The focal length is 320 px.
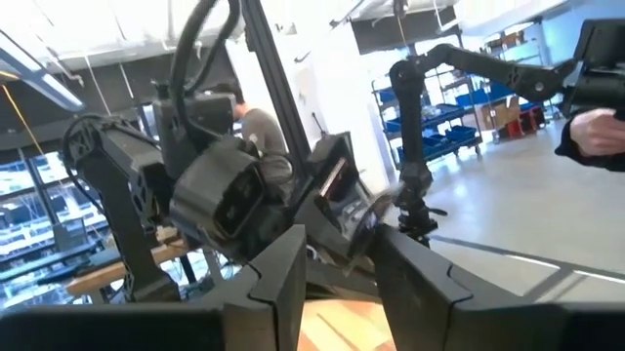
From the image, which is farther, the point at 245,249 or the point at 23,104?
the point at 23,104

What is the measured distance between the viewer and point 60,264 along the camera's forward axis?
362.5cm

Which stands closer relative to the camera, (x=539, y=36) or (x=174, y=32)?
(x=174, y=32)

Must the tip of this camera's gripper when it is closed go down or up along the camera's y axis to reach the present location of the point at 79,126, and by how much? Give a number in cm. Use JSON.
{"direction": "up", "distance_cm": 9.1}

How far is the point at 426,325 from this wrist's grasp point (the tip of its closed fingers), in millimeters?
46

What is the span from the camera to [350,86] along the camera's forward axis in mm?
4295

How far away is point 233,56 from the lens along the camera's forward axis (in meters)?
4.33

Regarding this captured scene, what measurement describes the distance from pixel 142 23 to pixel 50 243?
2.77 meters

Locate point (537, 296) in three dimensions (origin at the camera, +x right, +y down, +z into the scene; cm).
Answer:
(116.2, 61.7, 163.0)

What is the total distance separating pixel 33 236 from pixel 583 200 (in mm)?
5522

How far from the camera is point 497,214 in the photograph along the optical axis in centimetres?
279.1

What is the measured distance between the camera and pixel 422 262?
0.07m

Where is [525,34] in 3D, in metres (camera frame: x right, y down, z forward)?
(3.197, -2.184, 4.730)

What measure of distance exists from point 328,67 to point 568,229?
3.22 m

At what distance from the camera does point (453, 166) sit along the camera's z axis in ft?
16.81

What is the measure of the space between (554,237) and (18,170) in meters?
5.24

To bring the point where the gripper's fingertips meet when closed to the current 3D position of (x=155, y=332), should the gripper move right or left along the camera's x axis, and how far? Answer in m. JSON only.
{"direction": "left", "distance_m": 0.027}

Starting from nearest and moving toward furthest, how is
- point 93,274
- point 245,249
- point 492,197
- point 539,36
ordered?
point 245,249, point 93,274, point 492,197, point 539,36

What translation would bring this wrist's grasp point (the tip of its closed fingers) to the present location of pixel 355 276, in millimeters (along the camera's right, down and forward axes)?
(15, 40, 82)

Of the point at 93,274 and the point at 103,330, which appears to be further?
the point at 93,274

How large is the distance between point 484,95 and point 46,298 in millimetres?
6494

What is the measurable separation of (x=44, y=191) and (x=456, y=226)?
4514 mm

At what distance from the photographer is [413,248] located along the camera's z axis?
82 millimetres

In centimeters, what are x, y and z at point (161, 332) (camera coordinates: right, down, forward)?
(-1.7, 1.7, 3.4)

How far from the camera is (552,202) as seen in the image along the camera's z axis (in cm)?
264.6

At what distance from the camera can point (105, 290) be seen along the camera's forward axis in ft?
5.39

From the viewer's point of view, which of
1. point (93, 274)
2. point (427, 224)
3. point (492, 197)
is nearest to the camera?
point (427, 224)
